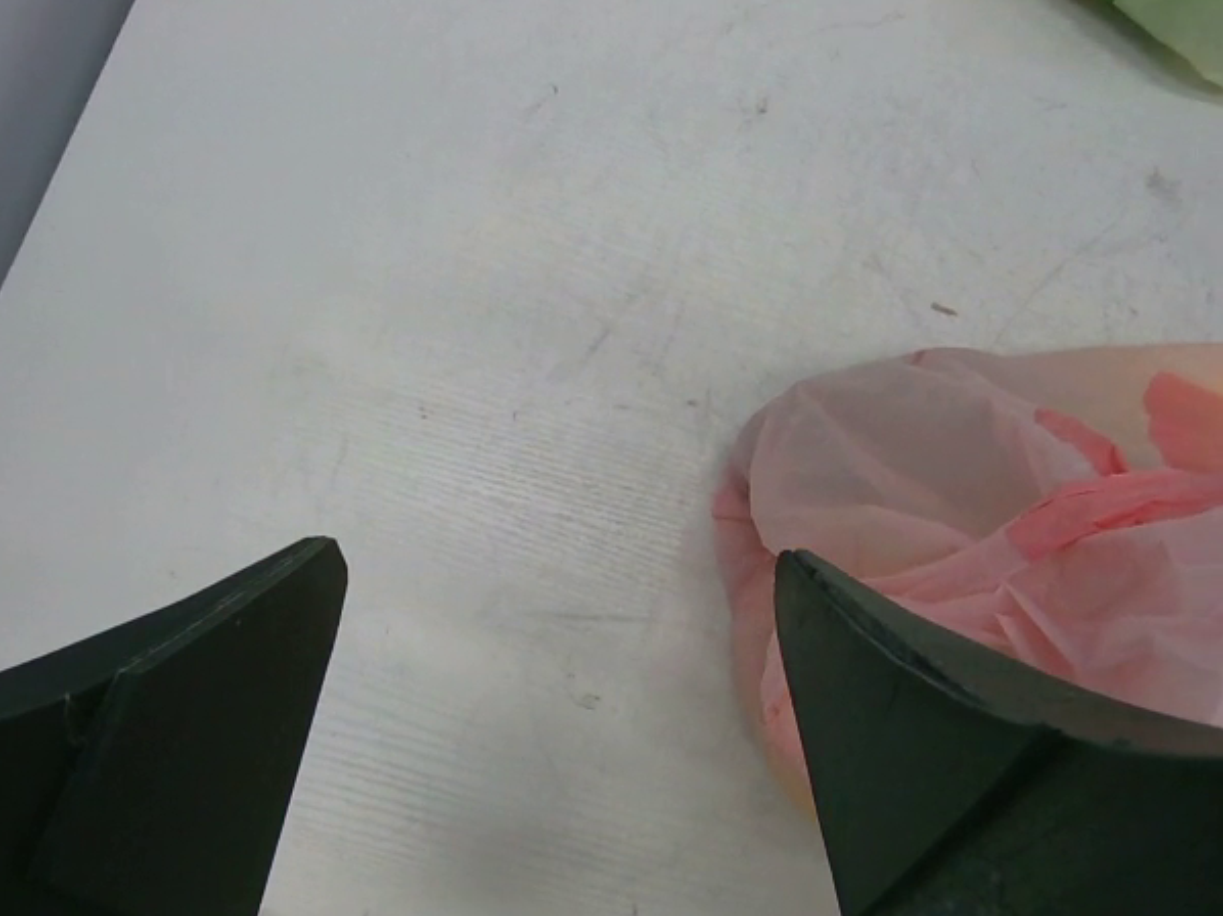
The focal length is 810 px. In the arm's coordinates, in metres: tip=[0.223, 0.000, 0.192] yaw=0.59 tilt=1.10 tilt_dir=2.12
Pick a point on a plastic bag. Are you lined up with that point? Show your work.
Plastic bag: at (1189, 11)
Going straight down, the gripper lands at: (541, 606)
Error right in the image ~ 0.278 m
Error up in the image ~ 0.261 m
Image right, in the arm's axes = (cos(yaw), sin(yaw)) = (cos(0.59), sin(0.59)) = (0.831, 0.556)
Image up, in the arm's axes = (-sin(yaw), cos(yaw)) = (-0.556, 0.831)
Move = error right * image right + error up * image up = 0.278 * (0.831, 0.556) + 0.261 * (-0.556, 0.831) = (0.086, 0.371) m
Target = tip + move = (0.223, 0.000) + (0.086, 0.371) = (0.309, 0.371) m
Distance to move = sqrt(0.086**2 + 0.371**2) = 0.381 m
Lined up (within 0.02 m)? 0.381 >= 0.02, so no
